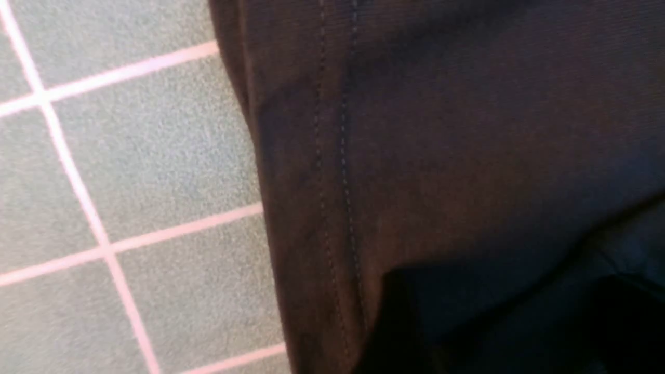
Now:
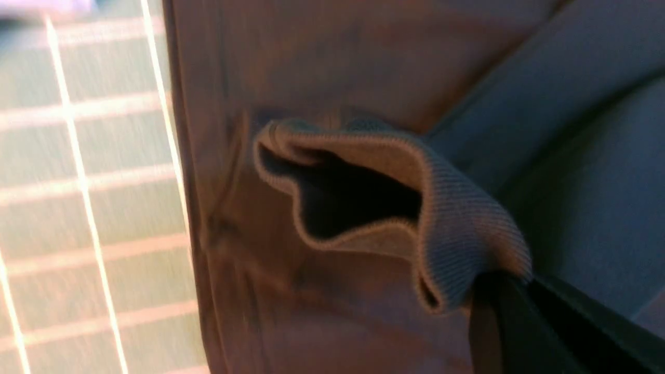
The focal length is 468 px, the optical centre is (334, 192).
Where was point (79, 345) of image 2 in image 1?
out of view
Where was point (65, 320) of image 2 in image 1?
out of view
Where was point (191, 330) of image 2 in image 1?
out of view
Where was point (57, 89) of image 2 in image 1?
out of view
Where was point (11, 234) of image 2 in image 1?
out of view
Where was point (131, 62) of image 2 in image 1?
out of view
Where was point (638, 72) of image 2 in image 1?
out of view
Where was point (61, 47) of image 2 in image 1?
out of view
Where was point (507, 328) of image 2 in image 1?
on the gripper
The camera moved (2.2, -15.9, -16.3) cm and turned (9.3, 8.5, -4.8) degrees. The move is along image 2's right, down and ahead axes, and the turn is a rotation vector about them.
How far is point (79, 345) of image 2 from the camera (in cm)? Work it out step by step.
In image 1: out of view, so can't triangulate
Estimated depth ≈ 24.9 cm
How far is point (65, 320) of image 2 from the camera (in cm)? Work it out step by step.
In image 1: out of view, so can't triangulate
Estimated depth ≈ 24.6 cm
